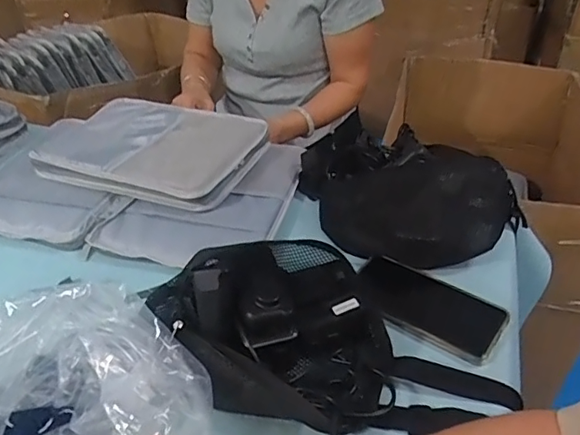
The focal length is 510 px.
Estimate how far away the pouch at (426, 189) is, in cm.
64.2
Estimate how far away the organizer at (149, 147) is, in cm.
79.4
